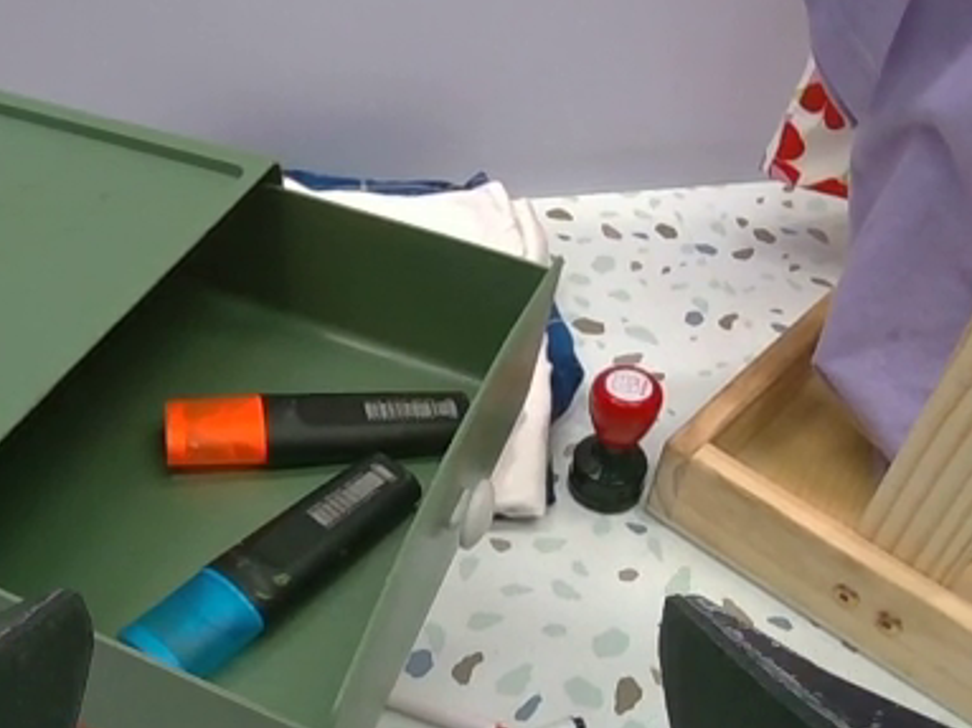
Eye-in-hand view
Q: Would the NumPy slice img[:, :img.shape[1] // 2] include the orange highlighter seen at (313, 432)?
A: yes
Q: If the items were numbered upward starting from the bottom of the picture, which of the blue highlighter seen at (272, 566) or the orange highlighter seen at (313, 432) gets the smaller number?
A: the blue highlighter
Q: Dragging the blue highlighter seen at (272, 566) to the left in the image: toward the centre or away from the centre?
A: away from the centre
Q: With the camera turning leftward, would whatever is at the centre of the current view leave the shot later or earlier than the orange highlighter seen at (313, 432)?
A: earlier
